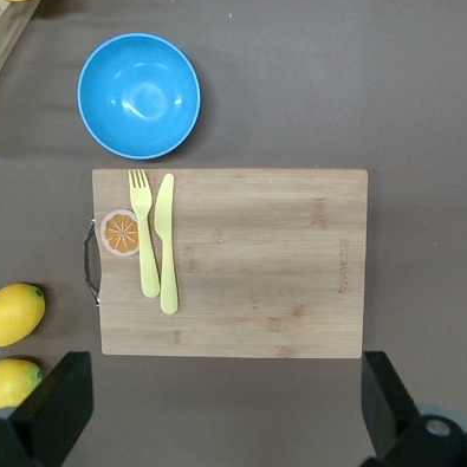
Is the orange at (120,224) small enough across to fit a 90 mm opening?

yes

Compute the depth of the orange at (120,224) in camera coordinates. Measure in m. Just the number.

0.549

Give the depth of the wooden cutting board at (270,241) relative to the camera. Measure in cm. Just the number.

54.8

